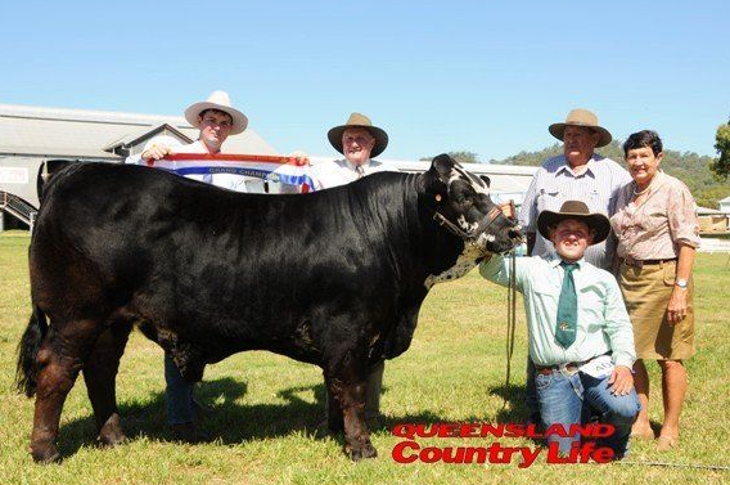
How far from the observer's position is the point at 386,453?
4.83m

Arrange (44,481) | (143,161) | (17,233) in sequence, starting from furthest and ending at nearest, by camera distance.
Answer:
(17,233), (143,161), (44,481)

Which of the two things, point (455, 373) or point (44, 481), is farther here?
point (455, 373)

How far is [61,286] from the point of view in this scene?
4.37 metres

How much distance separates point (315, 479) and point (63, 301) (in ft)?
6.26

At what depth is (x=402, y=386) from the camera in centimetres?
690

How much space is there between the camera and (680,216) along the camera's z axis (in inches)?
191

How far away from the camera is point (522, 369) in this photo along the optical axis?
303 inches

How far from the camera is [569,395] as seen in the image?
4784 millimetres

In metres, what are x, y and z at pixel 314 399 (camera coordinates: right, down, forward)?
(-0.47, 1.44, 6.49)

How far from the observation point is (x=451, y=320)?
36.7 ft

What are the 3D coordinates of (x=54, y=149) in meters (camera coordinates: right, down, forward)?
(-20.36, -6.07, 46.20)

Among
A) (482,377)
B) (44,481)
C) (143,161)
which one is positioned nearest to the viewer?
(44,481)

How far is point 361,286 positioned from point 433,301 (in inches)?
361

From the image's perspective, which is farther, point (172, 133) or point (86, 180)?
point (172, 133)

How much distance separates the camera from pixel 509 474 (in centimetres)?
442

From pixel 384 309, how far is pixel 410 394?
222 cm

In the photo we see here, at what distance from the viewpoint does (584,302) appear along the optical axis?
4.74 m

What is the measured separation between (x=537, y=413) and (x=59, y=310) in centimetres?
369

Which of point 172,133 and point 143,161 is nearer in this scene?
point 143,161

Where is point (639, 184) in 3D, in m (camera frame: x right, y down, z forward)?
(1.97, -0.42, 5.08)

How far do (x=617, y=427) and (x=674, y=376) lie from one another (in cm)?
72

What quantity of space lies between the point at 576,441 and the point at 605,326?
0.80 m
